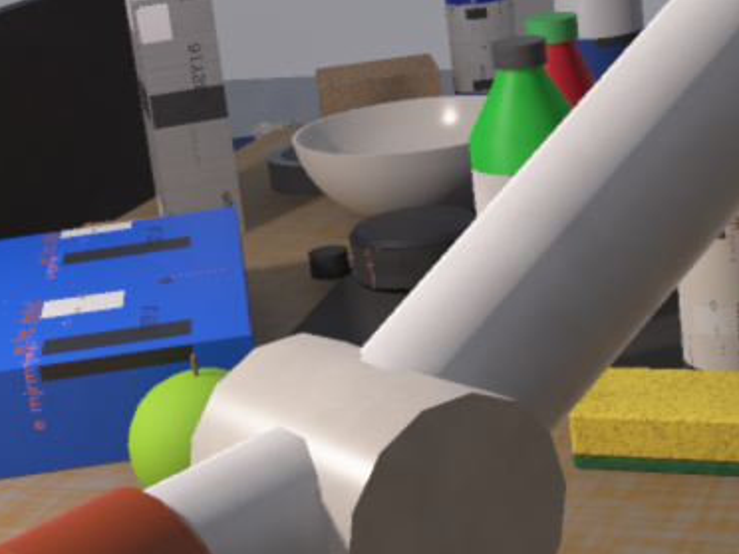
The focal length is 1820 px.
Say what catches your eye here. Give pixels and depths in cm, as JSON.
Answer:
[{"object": "cap", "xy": [328, 263], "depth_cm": 118.0}, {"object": "box", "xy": [183, 100], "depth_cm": 128.7}, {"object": "bowl", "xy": [394, 171], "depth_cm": 123.4}]

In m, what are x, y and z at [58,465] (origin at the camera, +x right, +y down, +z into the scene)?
(-0.158, 0.096, 0.919)

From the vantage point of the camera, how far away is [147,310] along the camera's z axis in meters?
0.968

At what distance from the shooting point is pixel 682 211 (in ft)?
1.706

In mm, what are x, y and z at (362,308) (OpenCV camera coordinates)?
(-4, 19, 1117)

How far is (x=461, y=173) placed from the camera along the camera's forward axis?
48.87 inches

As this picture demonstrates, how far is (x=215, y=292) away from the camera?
0.984 m

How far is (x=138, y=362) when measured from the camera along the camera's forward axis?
0.908 metres

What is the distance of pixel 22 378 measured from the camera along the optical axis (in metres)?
0.904

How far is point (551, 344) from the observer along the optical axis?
0.505 meters

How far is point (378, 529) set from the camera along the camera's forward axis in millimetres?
467
